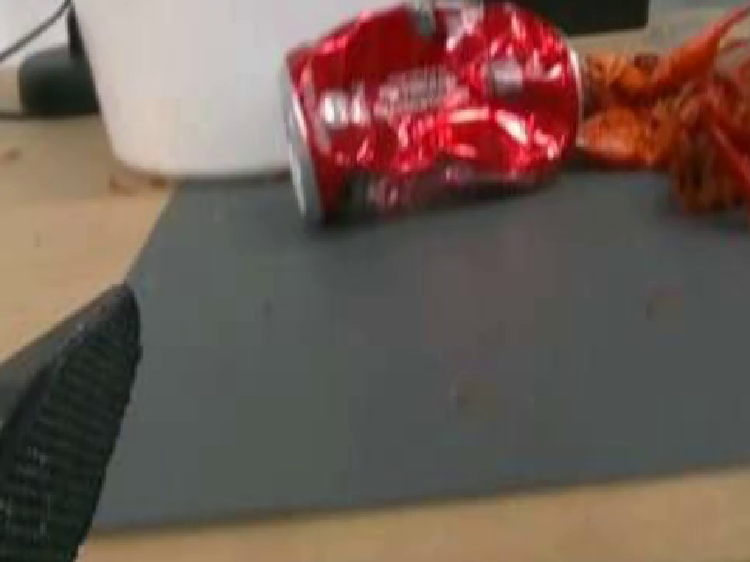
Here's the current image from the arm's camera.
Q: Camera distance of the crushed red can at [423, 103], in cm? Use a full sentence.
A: From the viewpoint of this photo, the crushed red can at [423, 103] is 32.1 cm away.
